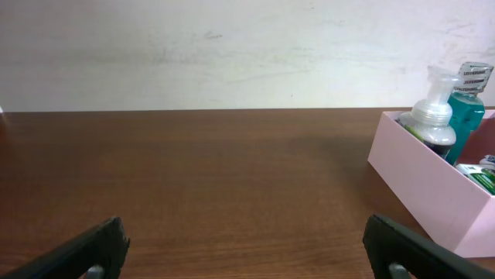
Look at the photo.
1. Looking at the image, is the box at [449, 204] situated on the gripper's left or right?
Right
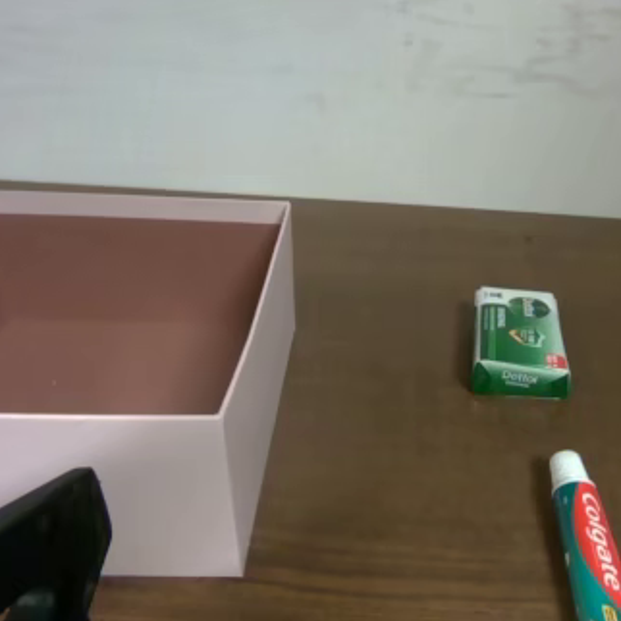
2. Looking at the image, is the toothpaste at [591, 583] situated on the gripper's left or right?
Right
